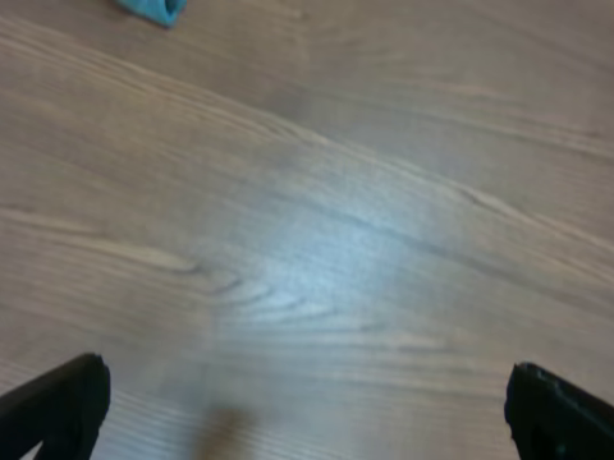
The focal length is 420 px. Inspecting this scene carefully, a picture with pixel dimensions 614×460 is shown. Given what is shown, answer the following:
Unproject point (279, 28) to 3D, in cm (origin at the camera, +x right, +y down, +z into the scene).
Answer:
(-2.8, -20.8, 42.9)

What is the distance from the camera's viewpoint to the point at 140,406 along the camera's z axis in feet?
1.16

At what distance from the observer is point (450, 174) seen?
1.429 ft

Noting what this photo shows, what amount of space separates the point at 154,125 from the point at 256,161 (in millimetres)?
101

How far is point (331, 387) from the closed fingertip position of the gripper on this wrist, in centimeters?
31.0

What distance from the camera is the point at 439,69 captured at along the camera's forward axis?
453 mm

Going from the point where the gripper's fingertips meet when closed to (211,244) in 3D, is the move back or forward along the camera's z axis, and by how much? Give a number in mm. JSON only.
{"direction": "forward", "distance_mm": 289}

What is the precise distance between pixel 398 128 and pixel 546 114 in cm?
18.2

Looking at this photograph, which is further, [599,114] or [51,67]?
[599,114]

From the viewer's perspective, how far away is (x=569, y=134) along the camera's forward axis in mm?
468

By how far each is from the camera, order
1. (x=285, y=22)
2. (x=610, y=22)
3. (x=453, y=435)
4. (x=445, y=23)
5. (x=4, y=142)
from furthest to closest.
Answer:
(x=610, y=22), (x=445, y=23), (x=285, y=22), (x=453, y=435), (x=4, y=142)

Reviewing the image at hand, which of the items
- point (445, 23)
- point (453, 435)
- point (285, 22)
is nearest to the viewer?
point (453, 435)

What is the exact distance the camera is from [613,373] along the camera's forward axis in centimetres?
43.2

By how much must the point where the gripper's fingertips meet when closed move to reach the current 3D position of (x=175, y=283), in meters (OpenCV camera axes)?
(-0.118, 0.014, 0.279)

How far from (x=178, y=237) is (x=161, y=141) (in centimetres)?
9.3

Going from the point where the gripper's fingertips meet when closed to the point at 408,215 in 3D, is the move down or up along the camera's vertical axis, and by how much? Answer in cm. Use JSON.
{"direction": "up", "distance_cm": 4.9}

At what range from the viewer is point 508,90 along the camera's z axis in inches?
18.24

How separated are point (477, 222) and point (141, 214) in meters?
0.33

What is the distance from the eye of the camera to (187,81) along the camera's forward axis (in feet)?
1.33

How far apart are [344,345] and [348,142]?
7.89 inches

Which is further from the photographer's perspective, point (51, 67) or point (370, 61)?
point (370, 61)

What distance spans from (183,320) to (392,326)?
0.639ft

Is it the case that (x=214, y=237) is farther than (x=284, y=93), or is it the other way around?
(x=284, y=93)

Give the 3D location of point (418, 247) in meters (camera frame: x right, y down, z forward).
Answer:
(0.113, 0.017, 0.418)

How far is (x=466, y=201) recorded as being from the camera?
434mm

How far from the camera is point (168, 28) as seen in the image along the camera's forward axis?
1.343 ft

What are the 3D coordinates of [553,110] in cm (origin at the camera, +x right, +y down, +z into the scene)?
(28.2, -13.7, 46.9)
